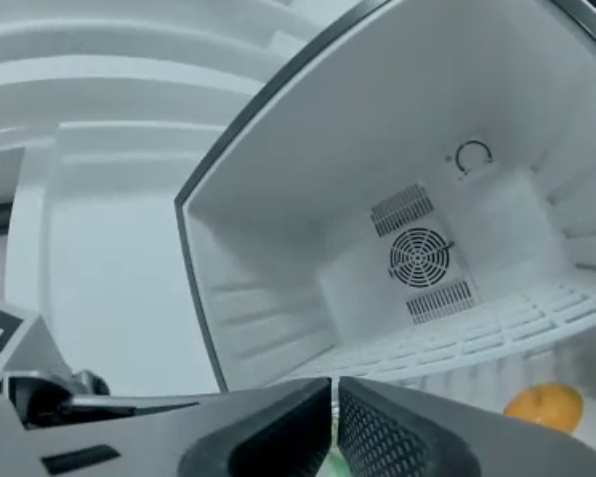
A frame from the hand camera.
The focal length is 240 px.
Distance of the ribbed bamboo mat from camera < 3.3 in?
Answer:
ribbed bamboo mat not found
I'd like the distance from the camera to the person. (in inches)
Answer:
person not found
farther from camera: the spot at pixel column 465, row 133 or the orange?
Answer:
spot at pixel column 465, row 133
